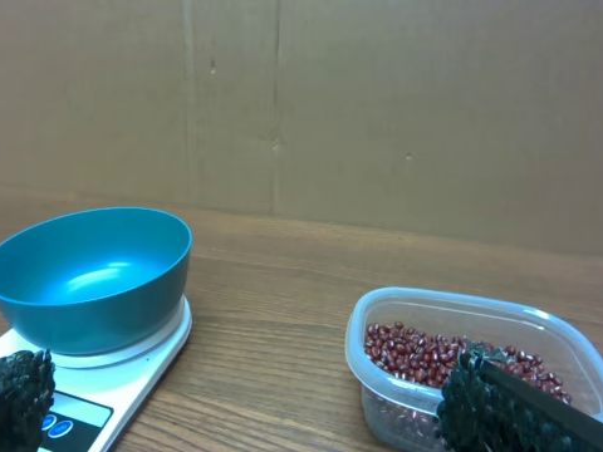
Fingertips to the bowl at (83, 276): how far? 35.5 centimetres.
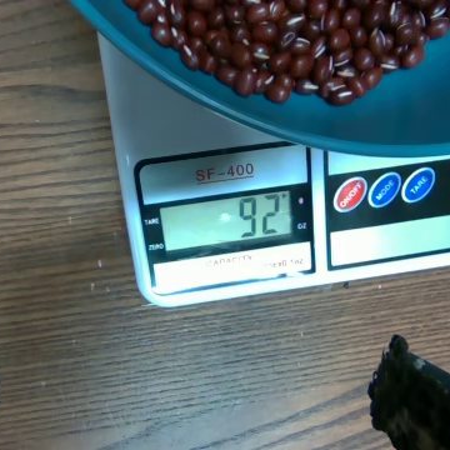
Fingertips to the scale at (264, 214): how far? 8.3 centimetres.
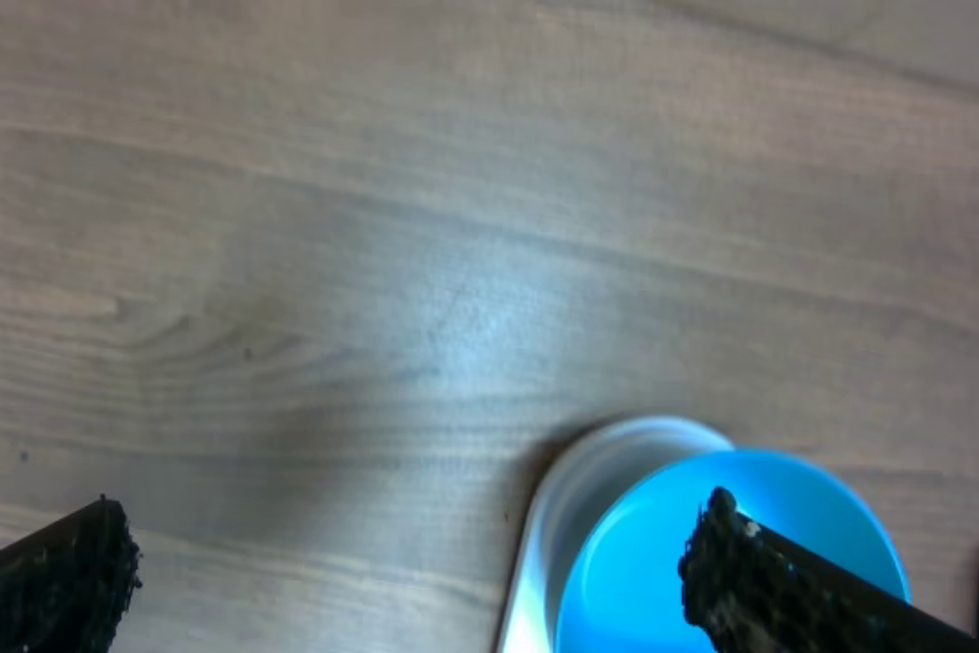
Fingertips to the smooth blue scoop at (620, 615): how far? 28.2 centimetres.
